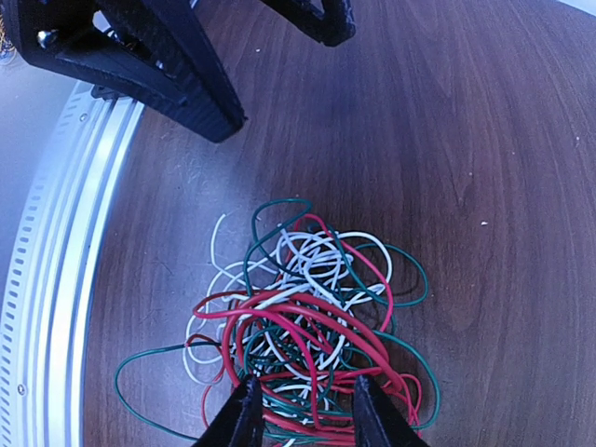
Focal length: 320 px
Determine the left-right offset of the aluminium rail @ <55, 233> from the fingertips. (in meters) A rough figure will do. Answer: 0.23m to the left.
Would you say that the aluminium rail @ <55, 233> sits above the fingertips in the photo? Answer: Yes.
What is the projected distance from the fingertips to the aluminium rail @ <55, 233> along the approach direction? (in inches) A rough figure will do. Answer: 5in.
